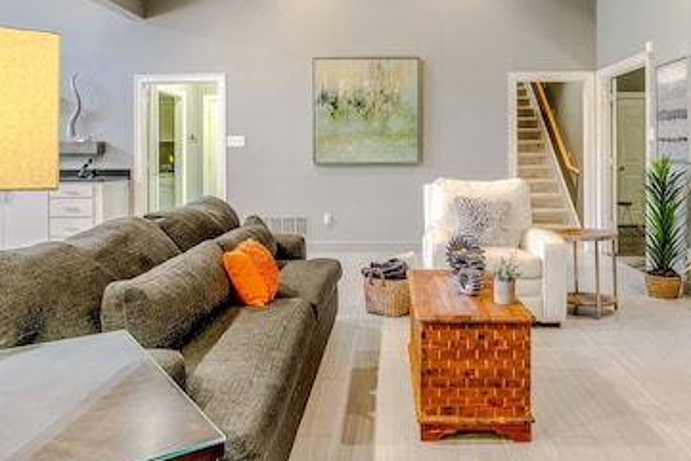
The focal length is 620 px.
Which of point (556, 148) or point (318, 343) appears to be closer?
point (318, 343)

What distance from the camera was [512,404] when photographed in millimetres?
2623

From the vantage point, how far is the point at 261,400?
77.0 inches

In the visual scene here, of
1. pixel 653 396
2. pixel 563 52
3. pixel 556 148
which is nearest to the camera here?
pixel 653 396

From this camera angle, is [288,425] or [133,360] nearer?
[133,360]

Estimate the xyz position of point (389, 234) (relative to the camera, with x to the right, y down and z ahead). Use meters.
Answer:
(0.52, 0.02, 7.17)

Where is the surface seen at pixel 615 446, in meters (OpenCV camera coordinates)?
(1.09, 0.86, 2.55)

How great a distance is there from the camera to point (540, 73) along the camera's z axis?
687 cm

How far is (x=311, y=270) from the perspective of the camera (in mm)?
3872

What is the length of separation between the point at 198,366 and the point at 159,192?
19.6 feet

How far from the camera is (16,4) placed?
702 centimetres

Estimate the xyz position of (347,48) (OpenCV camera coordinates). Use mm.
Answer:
(28, -2107, 6958)

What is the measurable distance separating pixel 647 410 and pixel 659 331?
140 cm

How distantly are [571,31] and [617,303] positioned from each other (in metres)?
3.57

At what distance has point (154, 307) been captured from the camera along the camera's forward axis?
2214mm

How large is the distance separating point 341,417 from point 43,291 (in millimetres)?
1390

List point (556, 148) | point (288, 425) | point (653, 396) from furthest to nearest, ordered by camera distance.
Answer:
1. point (556, 148)
2. point (653, 396)
3. point (288, 425)

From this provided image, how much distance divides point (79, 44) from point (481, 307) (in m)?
6.18

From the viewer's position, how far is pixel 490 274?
3.72 metres

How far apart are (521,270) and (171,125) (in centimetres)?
560

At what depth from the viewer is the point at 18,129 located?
111 cm

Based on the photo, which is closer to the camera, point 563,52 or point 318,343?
point 318,343

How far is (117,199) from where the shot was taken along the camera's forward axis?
707 centimetres
